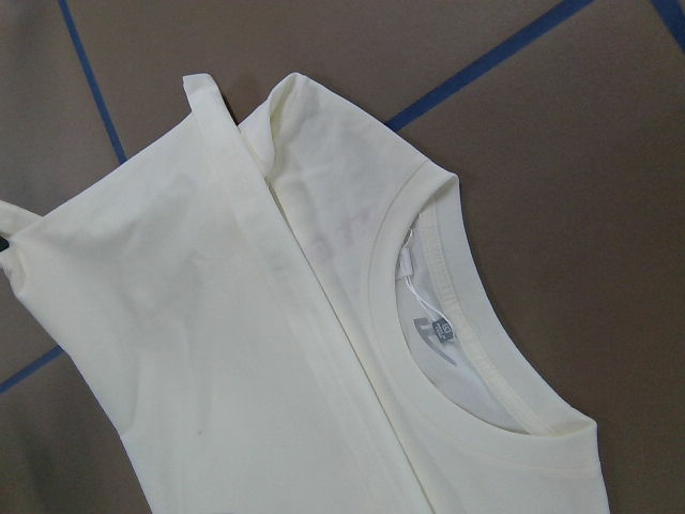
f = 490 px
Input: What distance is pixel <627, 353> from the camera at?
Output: roughly 27.2 centimetres
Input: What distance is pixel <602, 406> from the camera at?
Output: roughly 27.9 centimetres
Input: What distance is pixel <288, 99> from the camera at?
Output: roughly 35.9 centimetres
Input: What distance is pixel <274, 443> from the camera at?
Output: roughly 37.6 centimetres
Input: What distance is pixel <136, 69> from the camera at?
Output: roughly 43.7 centimetres
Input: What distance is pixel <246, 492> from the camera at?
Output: roughly 38.8 centimetres
